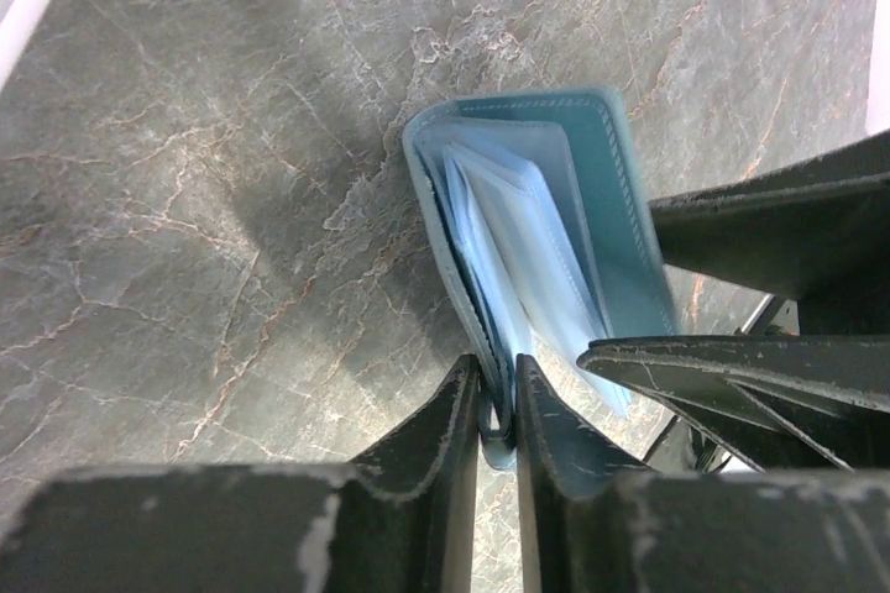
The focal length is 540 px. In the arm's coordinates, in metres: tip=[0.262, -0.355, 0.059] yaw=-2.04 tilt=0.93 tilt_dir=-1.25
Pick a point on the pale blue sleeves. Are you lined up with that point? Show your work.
Pale blue sleeves: at (513, 266)
Going straight down, the gripper lands at: (397, 323)
Gap right in the image ≈ 0.008 m
Gap up in the image ≈ 0.026 m
Image right, in the arm's axes = (cos(yaw), sin(yaw)) = (cos(-2.04), sin(-2.04)) = (-0.452, -0.892)
Image up, in the arm's axes = (-sin(yaw), cos(yaw)) = (0.892, -0.452)
Move = gap right × image right + gap up × image up = 0.008 × (-0.452, -0.892) + 0.026 × (0.892, -0.452) = (0.020, -0.019) m
New position = tip + move = (0.262, -0.355) + (0.020, -0.019) = (0.282, -0.374) m
Length of the move = √(0.020² + (-0.019)²) = 0.028 m
Lined up (within 0.02 m)? 0.028 ≥ 0.02, so no
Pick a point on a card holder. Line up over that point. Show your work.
Card holder: at (551, 235)
Going straight down, the gripper lands at: (397, 323)
Gap right in the image ≈ 0.008 m
Gap up in the image ≈ 0.037 m
Image right, in the arm's axes = (cos(yaw), sin(yaw)) = (cos(-2.04), sin(-2.04)) = (-0.452, -0.892)
Image up, in the arm's axes = (-sin(yaw), cos(yaw)) = (0.892, -0.452)
Move = gap right × image right + gap up × image up = 0.008 × (-0.452, -0.892) + 0.037 × (0.892, -0.452) = (0.029, -0.024) m
New position = tip + move = (0.262, -0.355) + (0.029, -0.024) = (0.291, -0.379) m
Length of the move = √(0.029² + (-0.024)²) = 0.038 m
Lined up already (within 0.02 m)? 0.038 ≥ 0.02, so no
